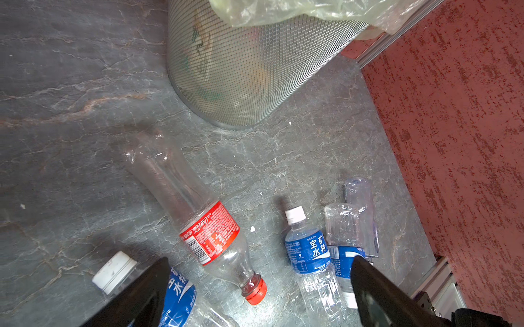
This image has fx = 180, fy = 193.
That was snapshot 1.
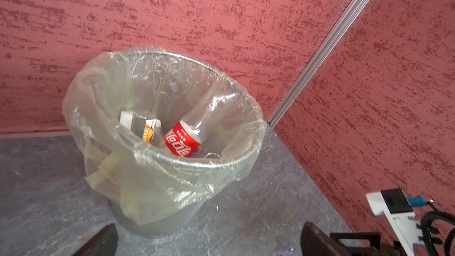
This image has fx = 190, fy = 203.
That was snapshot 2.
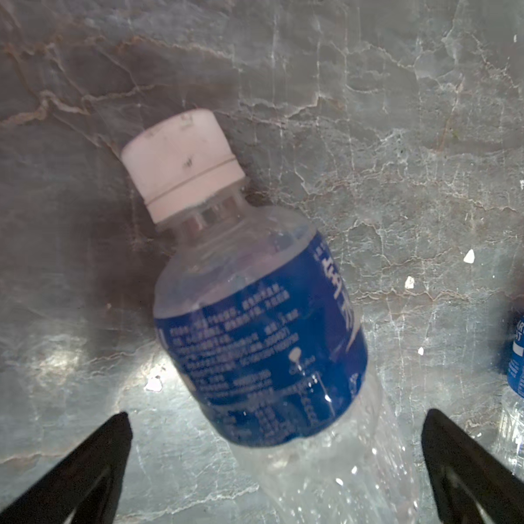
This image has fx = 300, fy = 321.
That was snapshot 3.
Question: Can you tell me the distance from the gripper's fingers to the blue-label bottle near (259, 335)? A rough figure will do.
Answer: About 4 centimeters.

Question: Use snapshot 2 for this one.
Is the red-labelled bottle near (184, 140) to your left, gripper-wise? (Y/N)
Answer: Y

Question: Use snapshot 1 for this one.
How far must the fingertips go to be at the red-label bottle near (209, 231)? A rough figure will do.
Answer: Distance is 13 centimeters.

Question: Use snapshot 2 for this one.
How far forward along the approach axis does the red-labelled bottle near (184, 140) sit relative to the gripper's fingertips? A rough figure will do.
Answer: Around 24 centimeters to go.

